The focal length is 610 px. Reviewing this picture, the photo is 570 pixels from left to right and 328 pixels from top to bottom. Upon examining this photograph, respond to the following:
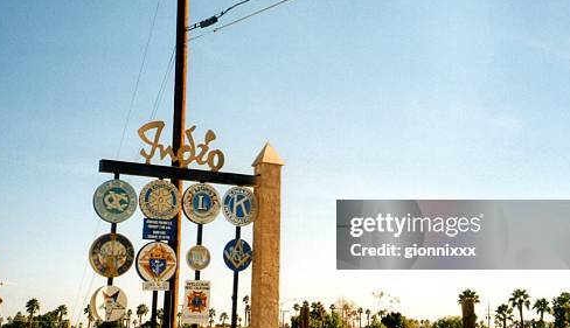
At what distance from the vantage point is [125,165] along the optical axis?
674 inches

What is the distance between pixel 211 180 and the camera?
60.9 ft

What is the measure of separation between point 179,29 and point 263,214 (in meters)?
6.93

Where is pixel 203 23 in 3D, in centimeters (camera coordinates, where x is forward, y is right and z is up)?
(2051, -273, 471)

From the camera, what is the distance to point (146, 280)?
17003 mm

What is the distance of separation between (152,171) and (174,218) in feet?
5.02

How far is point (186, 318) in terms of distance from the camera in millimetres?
17614

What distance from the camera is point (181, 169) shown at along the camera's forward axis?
18064 mm

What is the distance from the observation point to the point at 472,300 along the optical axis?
18860mm

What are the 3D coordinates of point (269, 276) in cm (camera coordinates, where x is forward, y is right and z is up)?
(1825, -47, -335)

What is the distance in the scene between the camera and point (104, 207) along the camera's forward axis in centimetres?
1649

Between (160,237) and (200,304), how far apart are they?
2.32m

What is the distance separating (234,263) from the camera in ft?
59.8

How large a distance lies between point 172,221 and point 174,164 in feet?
5.72

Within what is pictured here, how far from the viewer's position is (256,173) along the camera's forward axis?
1942cm

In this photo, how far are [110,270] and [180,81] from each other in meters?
6.45

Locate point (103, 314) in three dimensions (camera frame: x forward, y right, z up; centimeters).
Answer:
(1601, -479, -397)

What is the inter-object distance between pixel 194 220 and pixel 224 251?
4.39 ft
